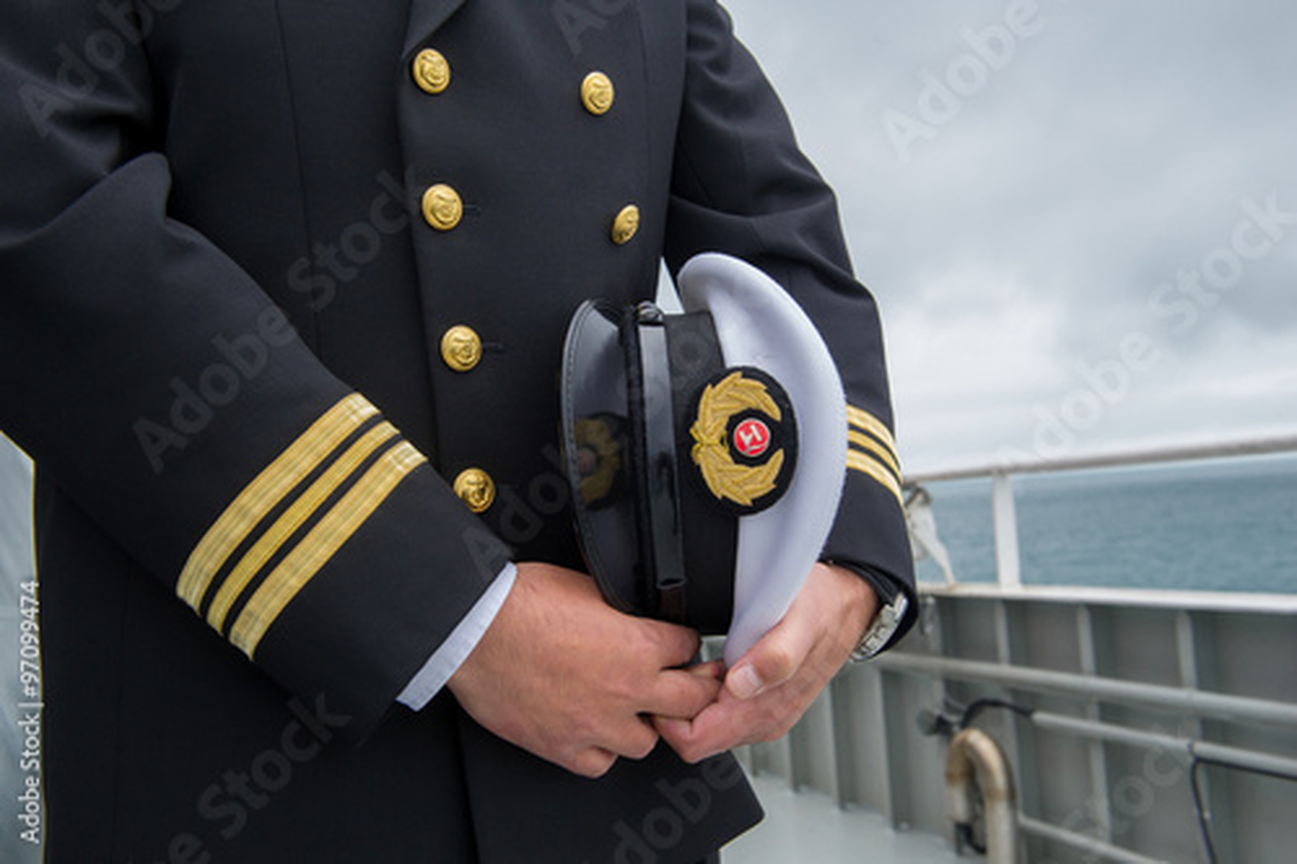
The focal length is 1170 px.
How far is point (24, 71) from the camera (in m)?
0.55
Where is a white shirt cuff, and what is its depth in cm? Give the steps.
Pixel: (457, 642)
Edge pixels: (411, 707), (514, 569)
Apparent size = sqrt((514 - 411)**2 + (707 - 569)**2) = 172 px
True size ~ 8.0 cm
Depth = focal length * true size / apparent size = 1170 * 8.0 / 172 = 54.4 cm
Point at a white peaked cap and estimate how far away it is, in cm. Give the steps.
Pixel: (818, 434)
Edge pixels: (756, 268), (787, 611)
Apparent size = sqrt((787 - 756)**2 + (611 - 268)**2) = 344 px
True size ~ 17.4 cm
Depth = focal length * true size / apparent size = 1170 * 17.4 / 344 = 59.2 cm
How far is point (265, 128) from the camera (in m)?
0.60
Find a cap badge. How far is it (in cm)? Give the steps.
Pixel: (743, 439)
Edge pixels: (740, 369), (748, 512)
Apparent size = sqrt((748 - 740)**2 + (512 - 369)**2) = 143 px
True size ~ 7.0 cm
Depth = focal length * true size / apparent size = 1170 * 7.0 / 143 = 57.3 cm
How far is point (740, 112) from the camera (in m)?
0.80
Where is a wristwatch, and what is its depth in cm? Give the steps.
Pixel: (883, 616)
Edge pixels: (872, 655), (888, 579)
Apparent size = sqrt((888 - 872)**2 + (655 - 579)**2) = 78 px
True size ~ 4.5 cm
Depth = focal length * true size / apparent size = 1170 * 4.5 / 78 = 67.5 cm
